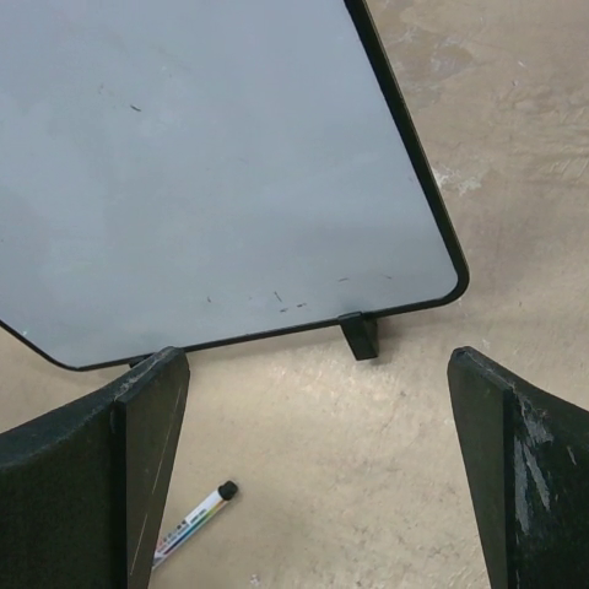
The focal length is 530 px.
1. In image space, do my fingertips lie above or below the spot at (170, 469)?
above
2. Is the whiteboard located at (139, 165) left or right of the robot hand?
left
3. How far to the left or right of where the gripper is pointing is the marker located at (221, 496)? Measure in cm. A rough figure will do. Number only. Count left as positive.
6
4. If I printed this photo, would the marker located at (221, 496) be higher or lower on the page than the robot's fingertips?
lower
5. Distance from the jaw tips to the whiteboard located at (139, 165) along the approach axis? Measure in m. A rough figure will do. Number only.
0.12
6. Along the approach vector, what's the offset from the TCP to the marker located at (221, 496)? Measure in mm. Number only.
53
